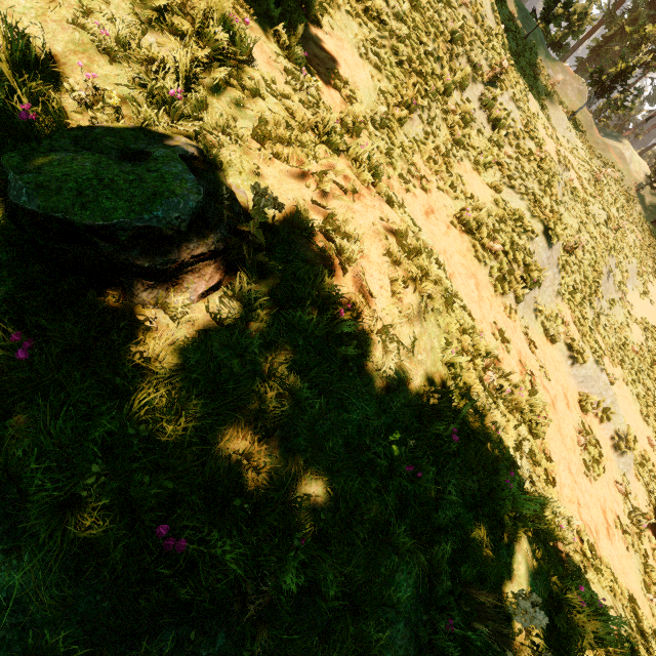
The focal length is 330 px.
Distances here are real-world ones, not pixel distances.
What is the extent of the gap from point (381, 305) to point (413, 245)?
3.64ft

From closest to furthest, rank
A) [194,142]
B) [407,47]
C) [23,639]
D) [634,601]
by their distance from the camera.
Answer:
1. [23,639]
2. [194,142]
3. [634,601]
4. [407,47]

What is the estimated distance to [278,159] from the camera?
341 centimetres

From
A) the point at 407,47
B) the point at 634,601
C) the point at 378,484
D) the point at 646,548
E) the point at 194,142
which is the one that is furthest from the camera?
the point at 646,548

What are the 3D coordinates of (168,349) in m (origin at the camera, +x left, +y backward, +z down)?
(1.06, -2.19, 0.14)

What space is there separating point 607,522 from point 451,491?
26.6 feet

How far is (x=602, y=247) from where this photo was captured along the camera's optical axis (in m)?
15.7

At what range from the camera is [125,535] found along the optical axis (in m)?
1.82

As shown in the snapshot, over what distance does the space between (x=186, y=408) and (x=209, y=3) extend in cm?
399

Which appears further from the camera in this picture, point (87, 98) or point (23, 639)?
point (87, 98)

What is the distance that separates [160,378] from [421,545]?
2416 millimetres

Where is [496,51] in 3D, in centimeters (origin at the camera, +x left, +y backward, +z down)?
(-619, -1205, -1015)

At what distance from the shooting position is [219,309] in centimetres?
248

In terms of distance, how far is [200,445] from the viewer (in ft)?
6.87

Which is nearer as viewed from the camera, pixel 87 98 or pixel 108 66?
pixel 87 98

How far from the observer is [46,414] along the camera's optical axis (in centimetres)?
185

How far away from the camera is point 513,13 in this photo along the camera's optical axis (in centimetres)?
1986

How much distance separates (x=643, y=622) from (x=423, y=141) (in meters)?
11.1

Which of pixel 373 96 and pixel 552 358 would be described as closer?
pixel 373 96

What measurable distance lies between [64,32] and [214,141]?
1.46m

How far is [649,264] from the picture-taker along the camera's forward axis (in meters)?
23.9

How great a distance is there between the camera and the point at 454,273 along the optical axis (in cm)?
722

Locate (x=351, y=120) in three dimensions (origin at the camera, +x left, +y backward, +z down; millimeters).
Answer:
(-429, -6102, -3861)
